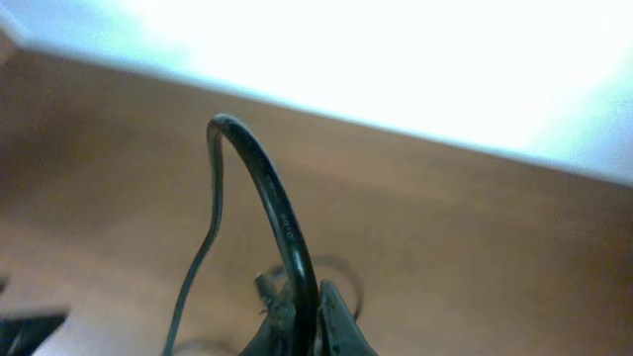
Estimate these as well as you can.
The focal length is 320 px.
Along the camera's viewing axis, the point at (161, 129) is 70.0 cm out.
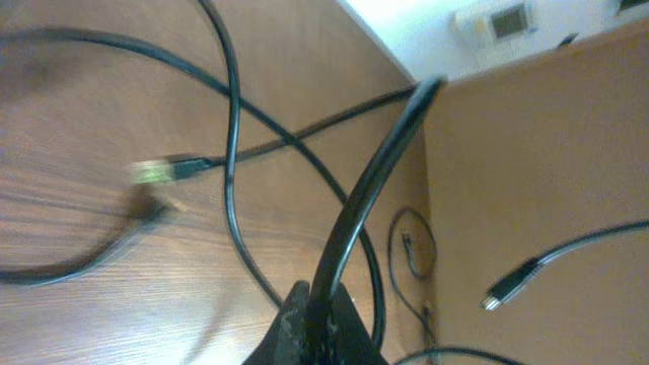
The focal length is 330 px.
Along the camera's viewing axis, the point at (33, 118) is 19.5 cm out.
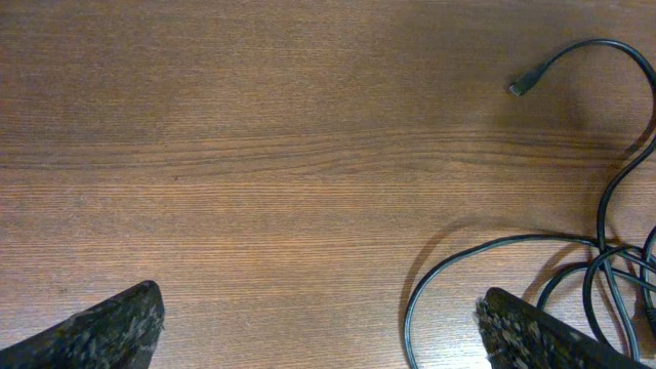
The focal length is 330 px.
Along the camera's viewing axis, the point at (190, 146) is 28.7 cm out.
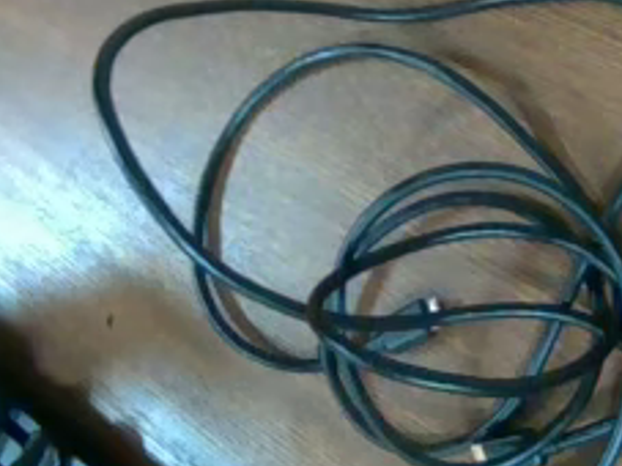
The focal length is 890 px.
Along the camera's viewing axis, the point at (91, 34) is 48.3 cm out.
